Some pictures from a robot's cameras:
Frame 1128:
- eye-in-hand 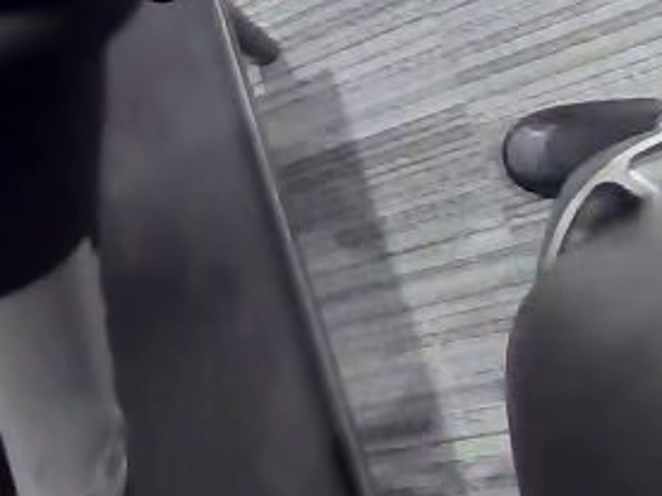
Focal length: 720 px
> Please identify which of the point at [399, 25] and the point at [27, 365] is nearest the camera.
The point at [27, 365].
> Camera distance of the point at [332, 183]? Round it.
Roughly 63 cm.
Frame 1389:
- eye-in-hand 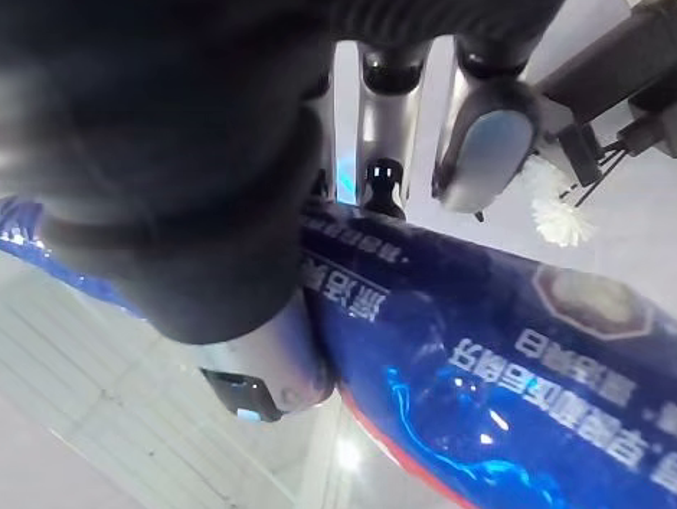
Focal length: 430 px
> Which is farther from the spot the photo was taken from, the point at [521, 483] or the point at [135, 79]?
The point at [521, 483].
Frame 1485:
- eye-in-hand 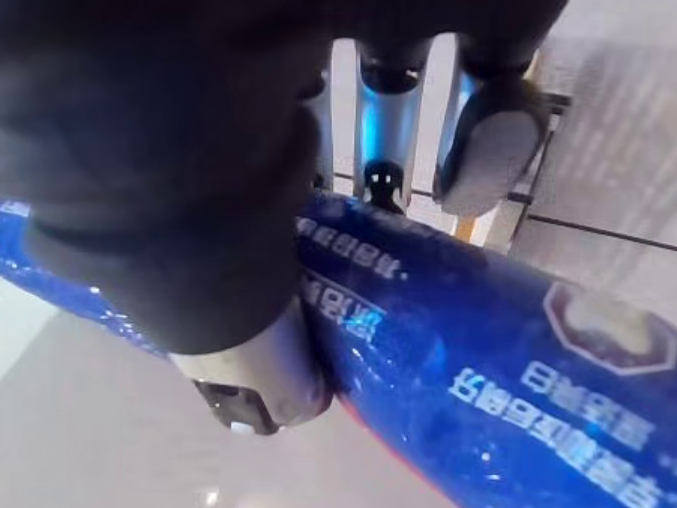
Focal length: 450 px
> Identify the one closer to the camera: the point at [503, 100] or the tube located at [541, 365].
The tube located at [541, 365].
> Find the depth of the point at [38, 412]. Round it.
Roughly 89 cm.
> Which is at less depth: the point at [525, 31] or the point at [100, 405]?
The point at [525, 31].
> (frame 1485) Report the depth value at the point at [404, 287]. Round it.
Roughly 9 cm.
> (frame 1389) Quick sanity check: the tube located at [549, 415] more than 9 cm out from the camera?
No.
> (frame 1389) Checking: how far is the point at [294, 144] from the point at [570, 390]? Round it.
Roughly 6 cm.
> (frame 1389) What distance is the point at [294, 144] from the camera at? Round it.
Roughly 6 cm.
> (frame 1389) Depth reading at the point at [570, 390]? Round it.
Roughly 7 cm.
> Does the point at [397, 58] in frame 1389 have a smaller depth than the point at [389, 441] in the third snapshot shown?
No.
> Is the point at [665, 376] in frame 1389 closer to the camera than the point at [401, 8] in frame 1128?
Yes.
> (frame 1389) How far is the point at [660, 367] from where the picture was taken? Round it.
Roughly 7 cm.
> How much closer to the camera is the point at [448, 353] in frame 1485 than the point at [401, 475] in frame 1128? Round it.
55 cm.
